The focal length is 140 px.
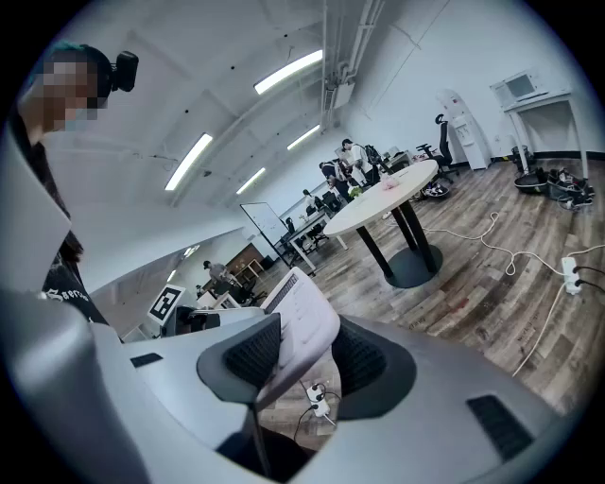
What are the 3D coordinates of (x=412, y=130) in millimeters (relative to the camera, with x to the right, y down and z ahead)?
(2491, -2630, 2322)

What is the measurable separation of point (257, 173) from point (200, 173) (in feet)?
5.723

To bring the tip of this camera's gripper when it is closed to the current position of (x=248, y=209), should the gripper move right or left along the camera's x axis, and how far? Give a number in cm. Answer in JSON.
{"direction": "left", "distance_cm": 99.6}

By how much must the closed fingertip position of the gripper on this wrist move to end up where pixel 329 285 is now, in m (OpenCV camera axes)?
(0.346, 0.530, 1.832)

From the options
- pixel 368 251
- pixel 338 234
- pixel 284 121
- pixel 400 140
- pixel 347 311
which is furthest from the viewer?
pixel 284 121

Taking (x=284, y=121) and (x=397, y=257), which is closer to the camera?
(x=397, y=257)

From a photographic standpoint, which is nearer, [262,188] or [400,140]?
[400,140]

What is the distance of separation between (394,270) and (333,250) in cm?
174.0

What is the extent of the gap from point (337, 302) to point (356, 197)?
44.34 inches

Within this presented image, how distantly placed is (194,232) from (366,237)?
15.599ft

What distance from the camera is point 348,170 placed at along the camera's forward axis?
295.3 centimetres

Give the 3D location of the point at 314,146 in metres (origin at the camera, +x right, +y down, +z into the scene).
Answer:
(0.378, -4.037, 5.202)

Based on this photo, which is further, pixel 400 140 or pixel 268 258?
pixel 268 258

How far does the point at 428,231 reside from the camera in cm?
135.2

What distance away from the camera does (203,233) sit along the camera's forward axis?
4100 millimetres

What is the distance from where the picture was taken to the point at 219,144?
2.695 m

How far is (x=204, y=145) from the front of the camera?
1.781m

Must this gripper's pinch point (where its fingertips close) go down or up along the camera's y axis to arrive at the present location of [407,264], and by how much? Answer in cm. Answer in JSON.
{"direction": "down", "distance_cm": 14.3}

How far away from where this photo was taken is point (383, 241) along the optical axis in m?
1.907

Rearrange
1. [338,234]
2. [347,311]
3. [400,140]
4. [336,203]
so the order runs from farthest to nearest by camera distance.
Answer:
[336,203]
[400,140]
[347,311]
[338,234]

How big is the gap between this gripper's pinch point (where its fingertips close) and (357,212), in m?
0.975

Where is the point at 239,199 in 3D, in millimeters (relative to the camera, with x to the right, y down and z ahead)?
(-2790, -1890, 5648)

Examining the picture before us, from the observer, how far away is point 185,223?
3610mm

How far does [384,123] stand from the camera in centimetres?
294.8

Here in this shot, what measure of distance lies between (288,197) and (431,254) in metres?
5.384

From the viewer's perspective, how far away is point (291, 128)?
401.0 cm

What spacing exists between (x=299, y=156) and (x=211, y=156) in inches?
139.54
